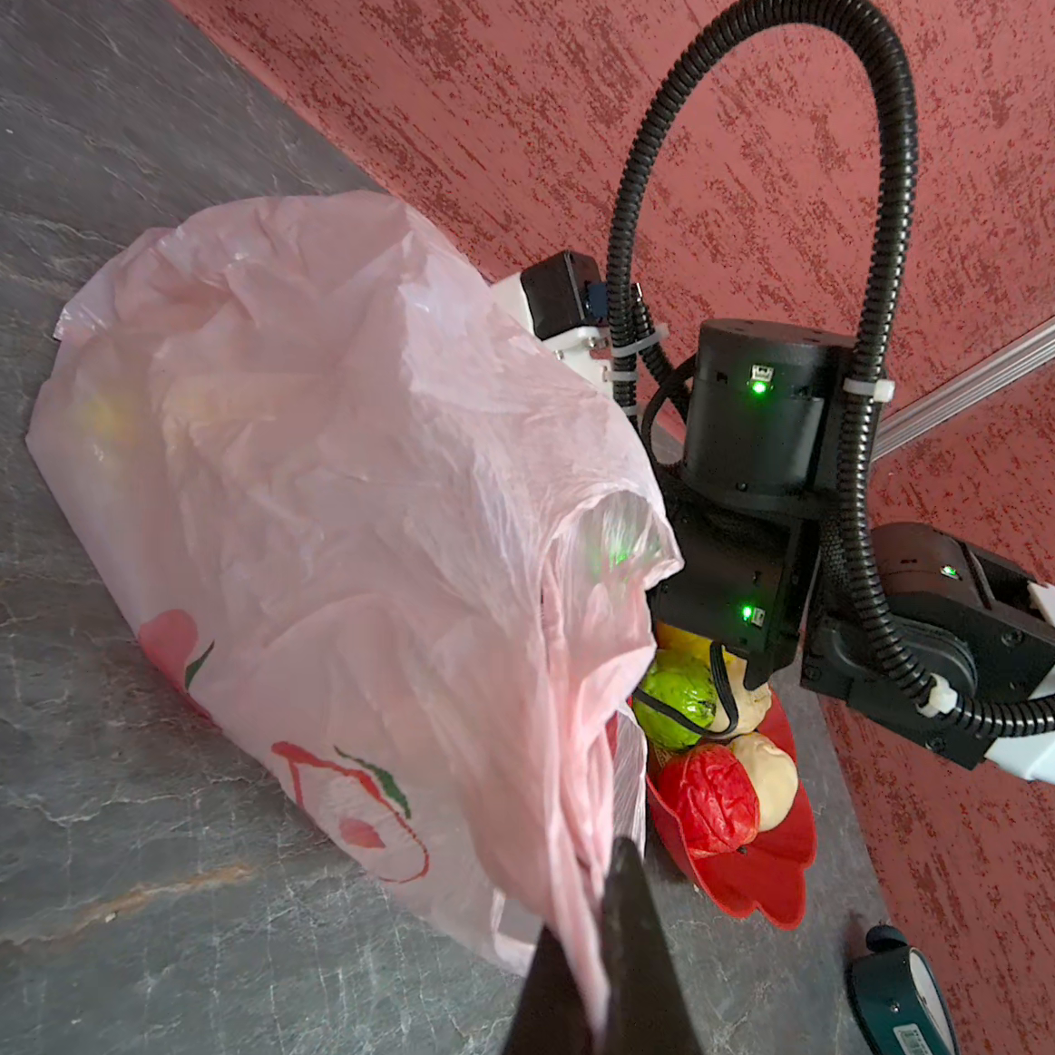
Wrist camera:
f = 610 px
Tell me the width of the red fruit @ [706, 788] in the real world. No need to be exact. 6 centimeters
Give me the range from the camera to the green fruit @ [681, 682]. No need to be exact. 45 centimeters
